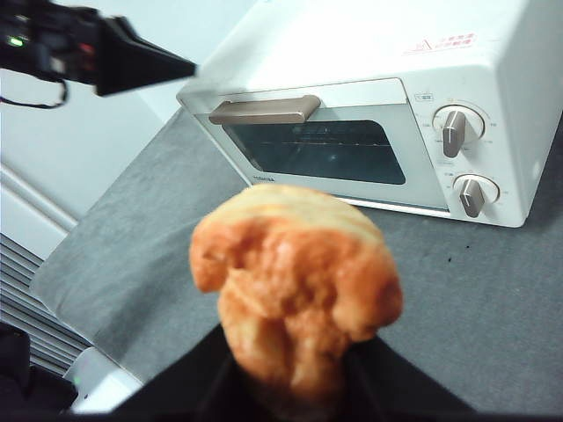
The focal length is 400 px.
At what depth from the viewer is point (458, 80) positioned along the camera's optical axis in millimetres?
266

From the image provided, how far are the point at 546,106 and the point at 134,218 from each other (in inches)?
26.23

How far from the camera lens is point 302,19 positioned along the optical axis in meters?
0.43

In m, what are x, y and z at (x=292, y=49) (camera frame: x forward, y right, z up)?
(0.396, 0.004, 0.160)

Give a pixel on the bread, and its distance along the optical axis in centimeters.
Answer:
(295, 281), 7.9 centimeters

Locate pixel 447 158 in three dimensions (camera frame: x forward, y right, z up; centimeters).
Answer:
(32.9, 13.1, 4.2)

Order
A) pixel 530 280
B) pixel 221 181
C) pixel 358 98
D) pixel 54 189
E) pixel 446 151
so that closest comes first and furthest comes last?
1. pixel 446 151
2. pixel 358 98
3. pixel 530 280
4. pixel 221 181
5. pixel 54 189

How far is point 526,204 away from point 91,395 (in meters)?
0.55

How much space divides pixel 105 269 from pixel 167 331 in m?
0.23

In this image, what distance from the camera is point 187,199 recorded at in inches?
27.86

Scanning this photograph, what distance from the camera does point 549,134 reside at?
372 mm

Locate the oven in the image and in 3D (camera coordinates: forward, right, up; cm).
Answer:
[378, 132], at (37.2, 8.4, 7.3)

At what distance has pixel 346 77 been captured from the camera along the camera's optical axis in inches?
12.57

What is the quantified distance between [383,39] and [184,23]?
904 millimetres

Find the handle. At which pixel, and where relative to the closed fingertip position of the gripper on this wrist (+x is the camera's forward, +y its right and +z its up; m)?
(265, 109), offset (0.255, -0.023, 0.126)

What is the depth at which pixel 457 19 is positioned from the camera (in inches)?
11.40

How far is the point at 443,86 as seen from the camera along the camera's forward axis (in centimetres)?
27.5

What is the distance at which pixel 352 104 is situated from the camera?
1.105 ft

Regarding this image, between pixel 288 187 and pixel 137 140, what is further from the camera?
pixel 137 140

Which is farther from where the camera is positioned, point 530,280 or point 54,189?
point 54,189
